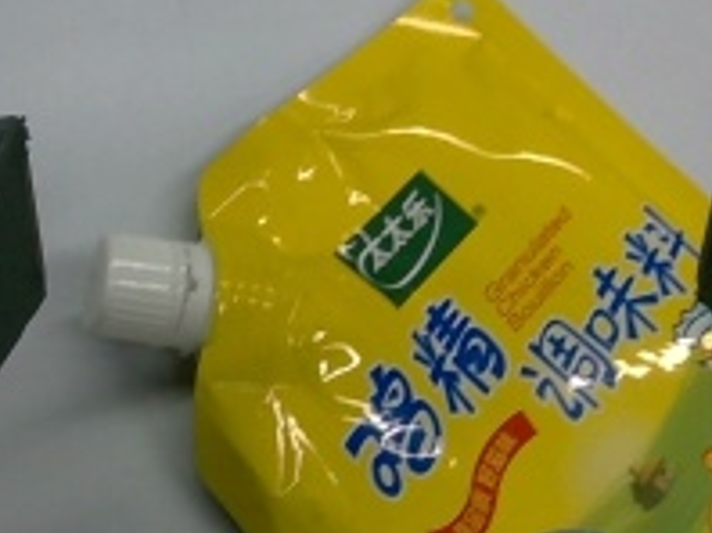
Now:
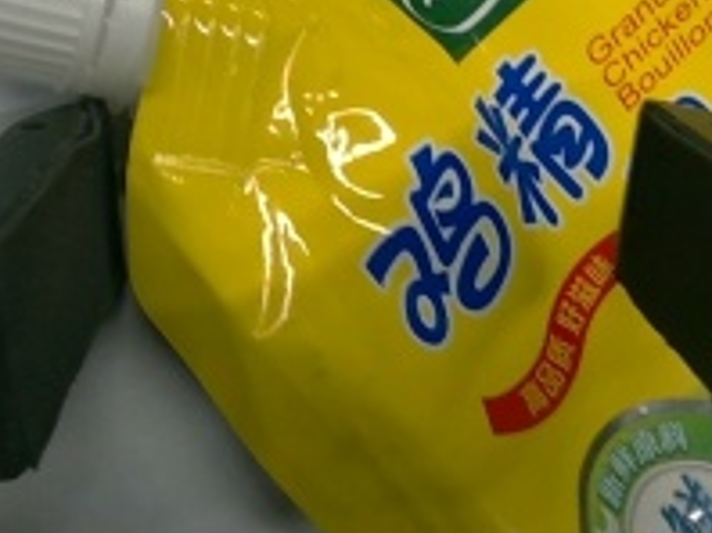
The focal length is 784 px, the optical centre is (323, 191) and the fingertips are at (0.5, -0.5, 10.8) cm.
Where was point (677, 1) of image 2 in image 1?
[542, 257]
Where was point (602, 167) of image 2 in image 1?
[502, 371]
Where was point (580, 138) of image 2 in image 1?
[486, 352]
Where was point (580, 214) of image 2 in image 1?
[489, 405]
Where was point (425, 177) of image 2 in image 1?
[379, 386]
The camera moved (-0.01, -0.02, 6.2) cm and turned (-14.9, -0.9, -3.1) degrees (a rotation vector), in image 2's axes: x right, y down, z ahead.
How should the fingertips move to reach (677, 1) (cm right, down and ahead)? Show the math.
In image 1: (542, 257)
Lens distortion: small
Without the rotation = (542, 257) rotated by (14.9, 0.9, 3.1) degrees = (559, 64)
Shift in x = 559 - 677 = -118 px
Pixels from centre = 559 - 323 = 236 px
Depth = (focal length · move right - pixels from centre · move ahead) / shift = (784 · (-0.01) - 236 · 6.2) / (-118) = (-7.84 - 1463.2) / (-118) = -1471.04 / (-118) = 12.5 cm
Right of the camera = (x - centre x) · depth / focal length = (677 - 323) · 12.5 / 784 = 5.6 cm
Down from the camera = (y - centre y) · depth / focal length = (1 - 191) · 12.5 / 784 = -3.0 cm
From the fingertips = (right, down, depth) - fingertips = (5.6, -3.0, 12.5) - (0.5, -0.5, 10.8) = (5.1, -2.5, 1.7) cm
Would the fingertips close on that exact spot? no
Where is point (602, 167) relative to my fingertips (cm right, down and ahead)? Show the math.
In image 1: (502, 371)
Lens distortion: small
Without the rotation = (502, 371) rotated by (14.9, 0.9, 3.1) degrees = (506, 174)
Shift in x = 506 - 602 = -96 px
Pixels from centre = 506 - 323 = 183 px
Depth = (focal length · move right - pixels from centre · move ahead) / shift = (784 · (-0.01) - 183 · 6.2) / (-96) = (-7.84 - 1134.6) / (-96) = -1142.44 / (-96) = 11.9 cm
Right of the camera = (x - centre x) · depth / focal length = (602 - 323) · 11.9 / 784 = 4.2 cm
Down from the camera = (y - centre y) · depth / focal length = (167 - 191) · 11.9 / 784 = -0.4 cm
From the fingertips = (right, down, depth) - fingertips = (4.2, -0.4, 11.9) - (0.5, -0.5, 10.8) = (3.7, 0.1, 1.1) cm
Would the fingertips close on that exact spot? maybe
